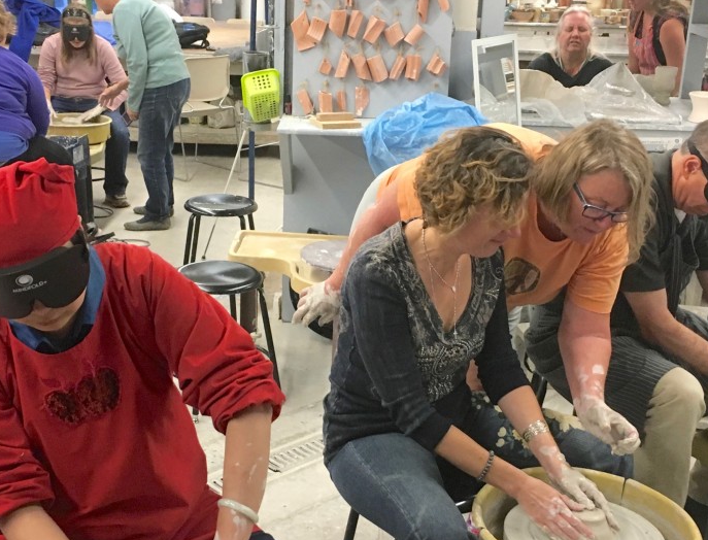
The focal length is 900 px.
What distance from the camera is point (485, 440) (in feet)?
6.27

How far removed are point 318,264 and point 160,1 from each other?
230 inches

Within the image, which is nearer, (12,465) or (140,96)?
(12,465)

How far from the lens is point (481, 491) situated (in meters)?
1.64

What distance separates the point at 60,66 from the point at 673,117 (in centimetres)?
331

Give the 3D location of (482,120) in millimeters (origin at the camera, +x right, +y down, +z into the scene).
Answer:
(435, -506, 3083)

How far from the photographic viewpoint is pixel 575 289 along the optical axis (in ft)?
6.89

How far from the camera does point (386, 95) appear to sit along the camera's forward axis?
3.56 meters

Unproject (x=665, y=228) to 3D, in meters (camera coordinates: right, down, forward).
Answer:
(0.76, -0.10, 2.24)

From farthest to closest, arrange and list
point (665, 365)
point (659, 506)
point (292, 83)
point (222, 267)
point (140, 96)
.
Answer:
point (140, 96), point (292, 83), point (222, 267), point (665, 365), point (659, 506)

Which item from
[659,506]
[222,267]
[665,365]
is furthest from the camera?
[222,267]

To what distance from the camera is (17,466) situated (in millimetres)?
1334

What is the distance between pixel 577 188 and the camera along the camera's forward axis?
1.88 m

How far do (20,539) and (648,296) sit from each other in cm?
156

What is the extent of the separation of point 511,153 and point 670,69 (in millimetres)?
2672

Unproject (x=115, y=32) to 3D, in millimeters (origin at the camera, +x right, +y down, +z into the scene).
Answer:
(-1294, -1289, 4895)

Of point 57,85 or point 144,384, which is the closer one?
point 144,384

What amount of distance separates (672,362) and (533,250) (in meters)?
0.49

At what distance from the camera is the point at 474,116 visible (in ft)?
9.94

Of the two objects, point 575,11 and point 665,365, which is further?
point 575,11

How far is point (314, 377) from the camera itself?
343 centimetres

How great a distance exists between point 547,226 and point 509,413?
438mm

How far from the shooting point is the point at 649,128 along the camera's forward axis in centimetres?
346
